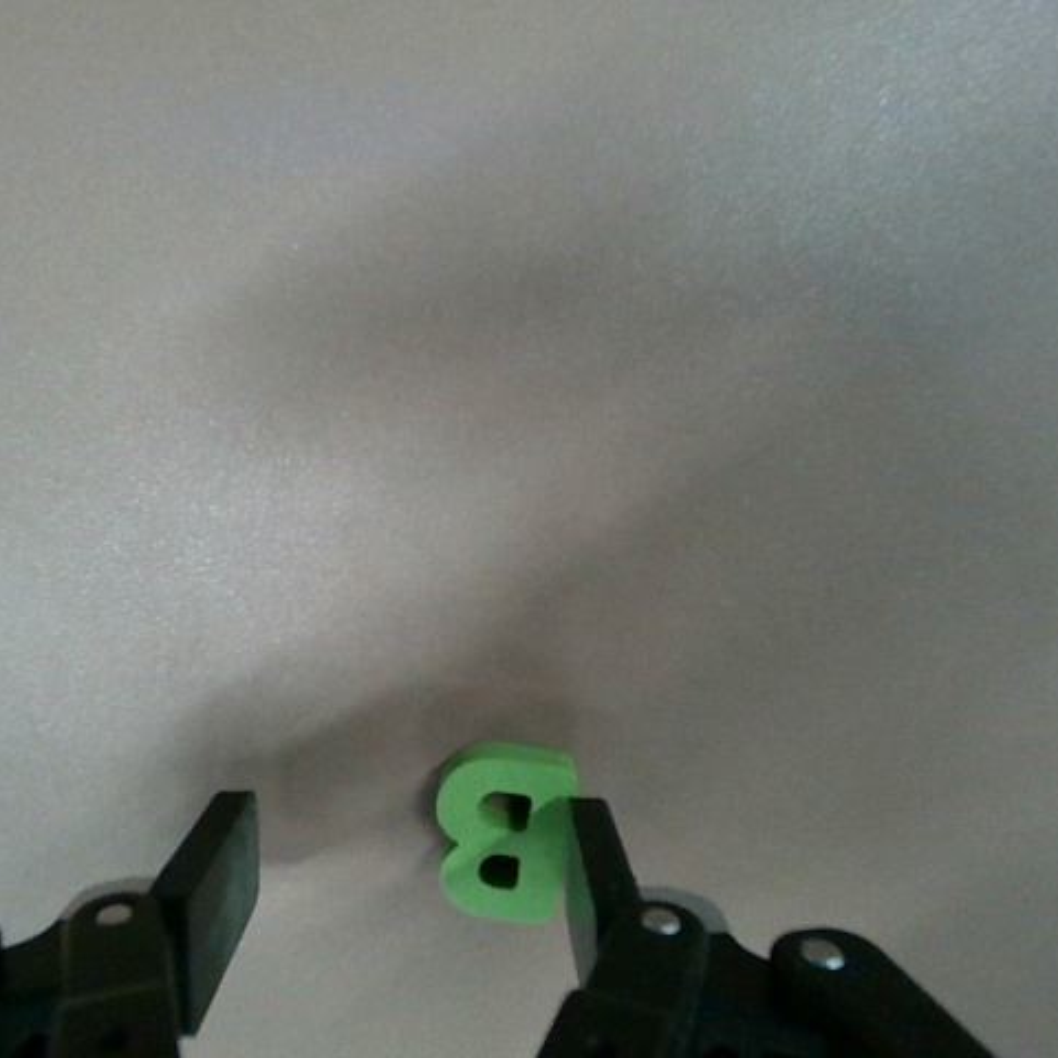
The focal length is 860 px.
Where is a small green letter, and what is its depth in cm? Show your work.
Position in the image: (503, 814)
Opposite edges: (489, 915), (513, 745)
Span in the image = √((513 − 489)² + (915 − 745)²) = 172 px
Physical span ≈ 3.2 cm
Depth = focal length × physical span ÷ span in the image = 860 × 3.2 ÷ 172 = 16.0 cm
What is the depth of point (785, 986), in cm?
10.3
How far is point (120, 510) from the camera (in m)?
0.152
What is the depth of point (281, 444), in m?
0.151
